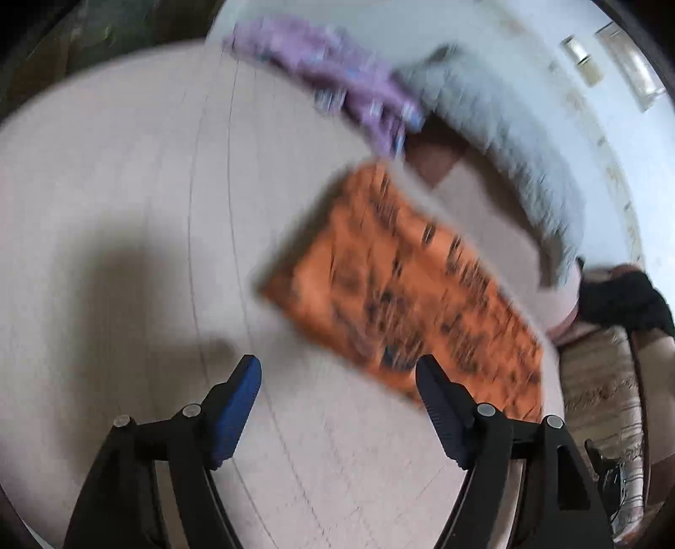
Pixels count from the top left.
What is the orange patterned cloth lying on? a pale bed
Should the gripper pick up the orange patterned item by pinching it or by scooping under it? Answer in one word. Pinching
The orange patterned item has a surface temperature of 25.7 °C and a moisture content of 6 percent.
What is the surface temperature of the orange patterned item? 25.7 °C
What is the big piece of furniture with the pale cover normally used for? It is normally used for sleeping or resting on.
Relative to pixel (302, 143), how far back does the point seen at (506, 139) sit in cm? 4.6
